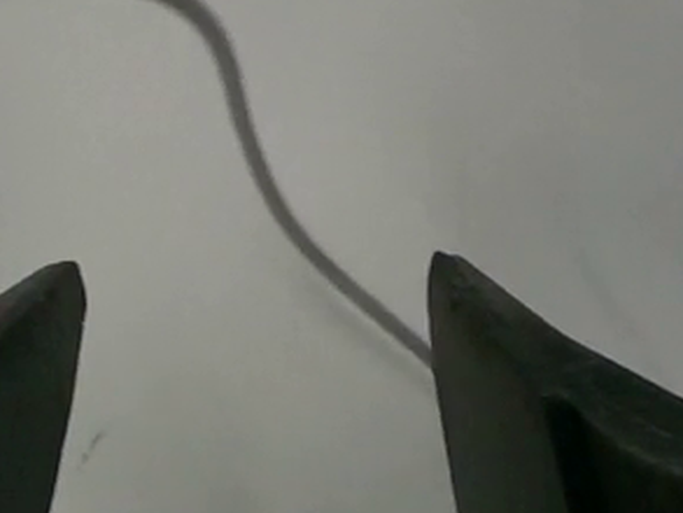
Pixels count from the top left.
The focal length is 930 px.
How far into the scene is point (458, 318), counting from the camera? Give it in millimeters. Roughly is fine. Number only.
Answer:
128
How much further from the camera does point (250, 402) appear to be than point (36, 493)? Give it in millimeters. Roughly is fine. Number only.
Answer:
143
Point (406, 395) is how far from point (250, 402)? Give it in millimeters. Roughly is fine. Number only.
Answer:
47
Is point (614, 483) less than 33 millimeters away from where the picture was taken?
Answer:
no
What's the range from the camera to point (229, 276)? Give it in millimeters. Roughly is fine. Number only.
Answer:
279
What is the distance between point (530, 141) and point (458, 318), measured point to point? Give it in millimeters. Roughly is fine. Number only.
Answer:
135
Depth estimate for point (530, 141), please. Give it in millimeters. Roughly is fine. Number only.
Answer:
251
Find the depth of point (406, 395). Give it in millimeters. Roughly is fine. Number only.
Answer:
248
